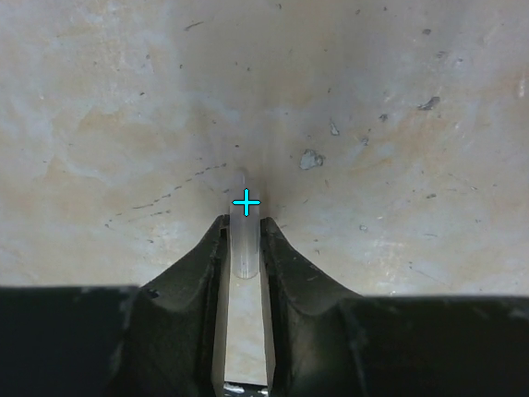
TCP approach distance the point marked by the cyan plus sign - 6mm
